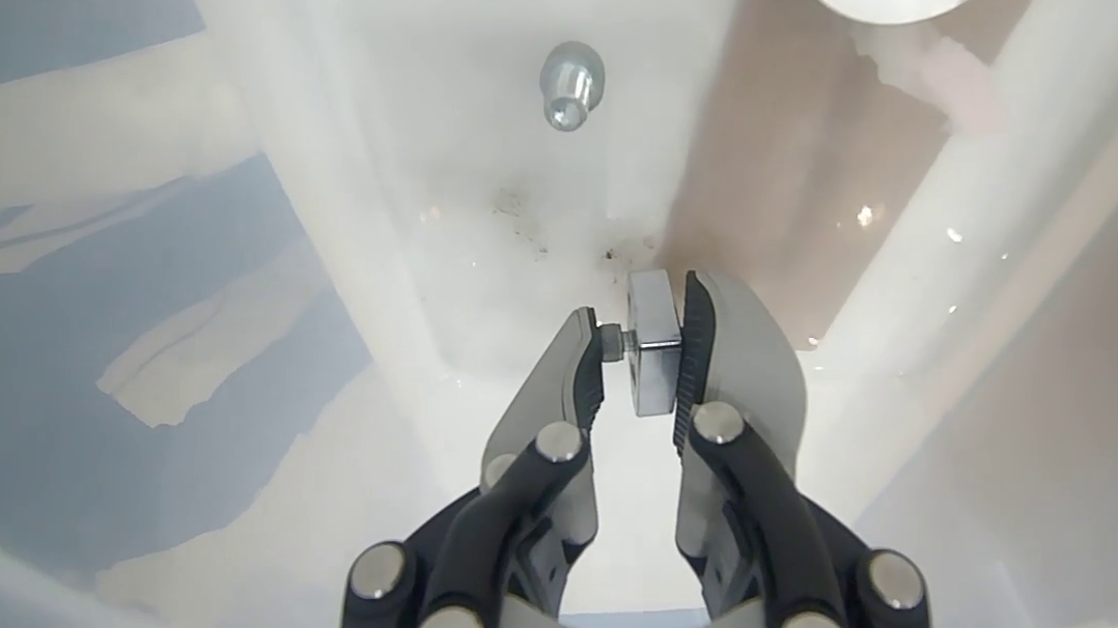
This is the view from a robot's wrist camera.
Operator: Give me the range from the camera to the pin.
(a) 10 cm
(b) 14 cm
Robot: (a) 10 cm
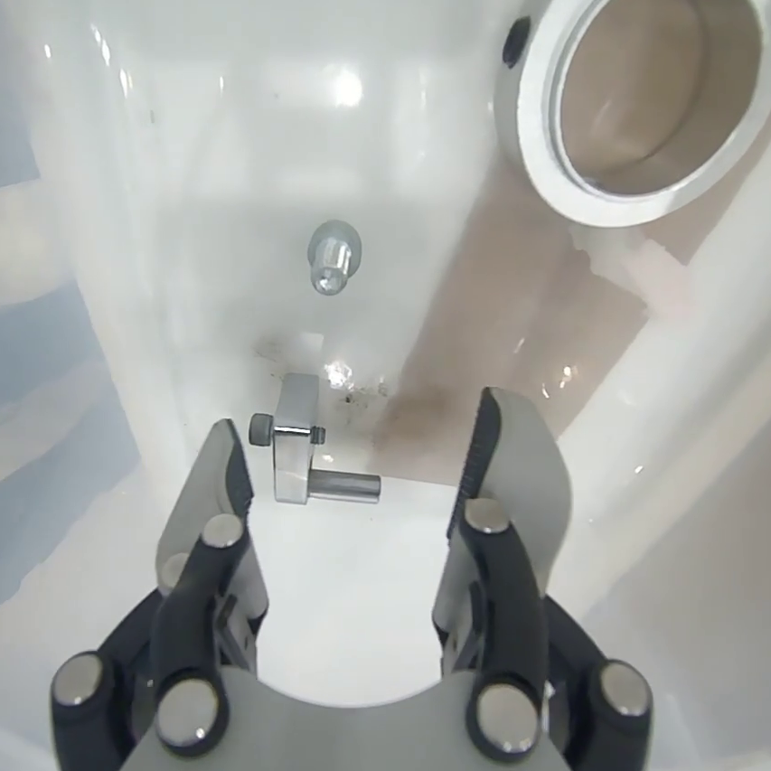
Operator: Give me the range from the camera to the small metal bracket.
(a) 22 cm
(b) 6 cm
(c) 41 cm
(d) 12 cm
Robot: (d) 12 cm
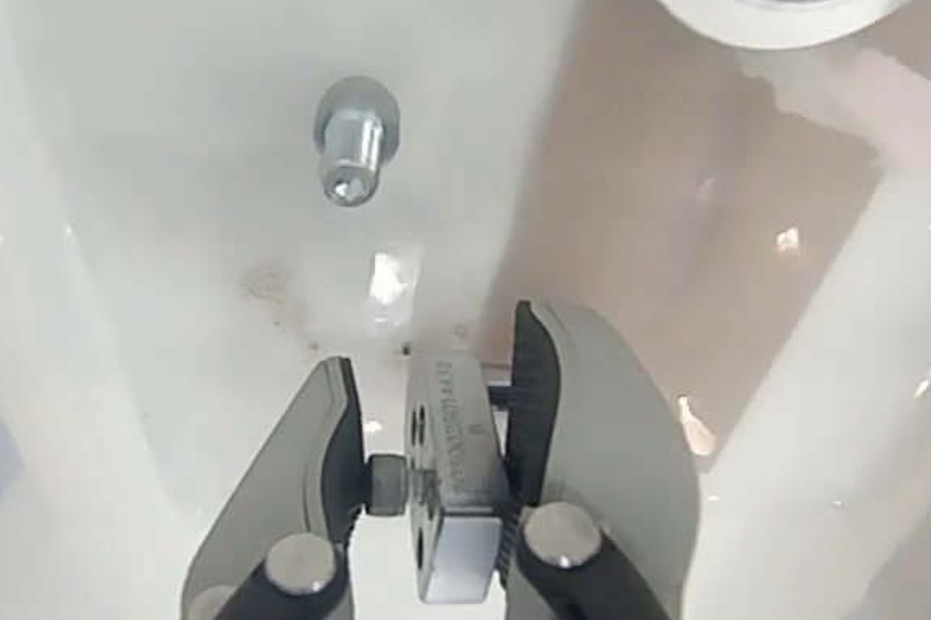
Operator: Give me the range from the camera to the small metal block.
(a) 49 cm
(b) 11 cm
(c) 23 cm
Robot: (b) 11 cm
